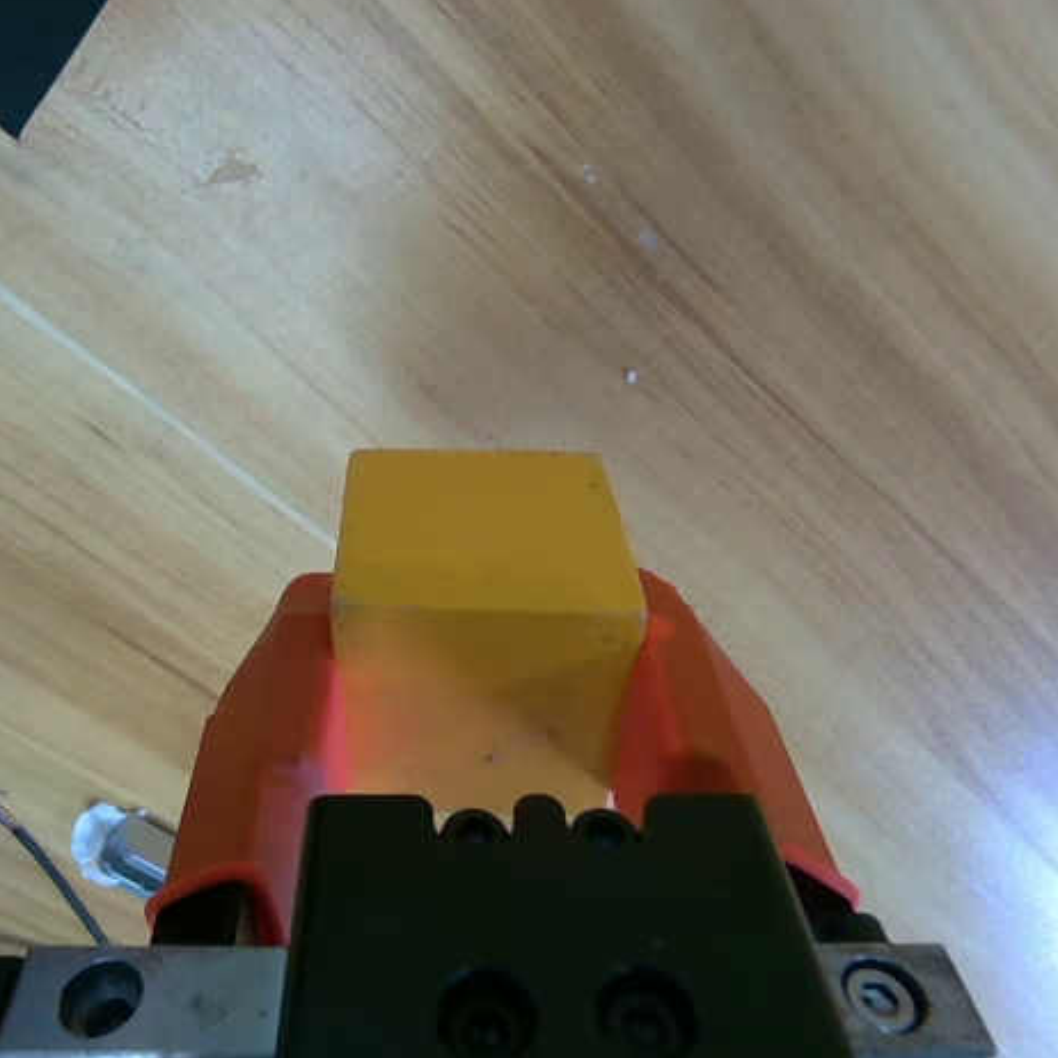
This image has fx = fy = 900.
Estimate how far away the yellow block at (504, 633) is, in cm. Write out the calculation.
True span ≈ 4.1 cm
Opposite edges: (333, 633), (642, 633)
Apparent span = 642 − 333 = 309 px
Depth = focal length × true span ÷ apparent span = 900 × 4.1 ÷ 309 = 11.9 cm
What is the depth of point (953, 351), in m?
0.20
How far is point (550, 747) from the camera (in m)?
0.14
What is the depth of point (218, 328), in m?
0.19
